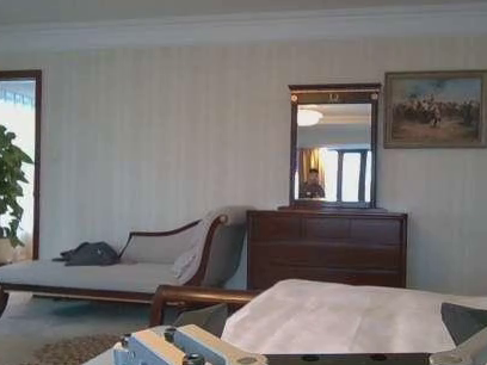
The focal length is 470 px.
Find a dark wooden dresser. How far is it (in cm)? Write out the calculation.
Position in the image: (353, 247)
Endpoints: (248, 249), (406, 249)
Size in the image = 406 − 248 = 158 px
Physical size ≈ 107.6 cm
Depth = focal length × physical size ÷ size in the image = 470 × 107.6 ÷ 158 = 320.1 cm
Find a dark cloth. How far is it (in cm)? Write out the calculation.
Position in the image: (99, 253)
Endpoints: (61, 254), (117, 254)
Size in the image = 117 − 61 = 56 px
Physical size ≈ 44.3 cm
Depth = focal length × physical size ÷ size in the image = 470 × 44.3 ÷ 56 = 371.8 cm
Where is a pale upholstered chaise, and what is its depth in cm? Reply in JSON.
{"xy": [197, 253], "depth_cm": 312.5}
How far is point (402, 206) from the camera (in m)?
3.54
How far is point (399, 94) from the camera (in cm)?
352.4
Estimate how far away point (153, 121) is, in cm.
382.9
